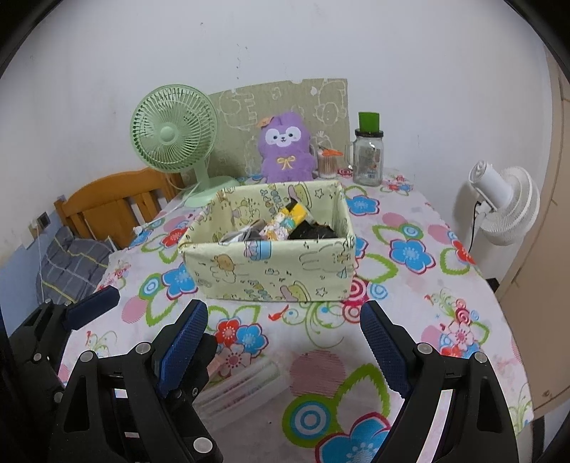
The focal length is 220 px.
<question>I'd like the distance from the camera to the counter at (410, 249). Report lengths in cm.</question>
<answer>31.8 cm</answer>
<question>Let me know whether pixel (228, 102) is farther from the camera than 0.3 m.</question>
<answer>yes</answer>
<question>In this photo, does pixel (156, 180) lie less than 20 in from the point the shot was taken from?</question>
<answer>no</answer>
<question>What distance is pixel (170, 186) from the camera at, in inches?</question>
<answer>26.0 in</answer>
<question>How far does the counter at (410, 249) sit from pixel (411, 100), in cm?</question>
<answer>49.3 cm</answer>
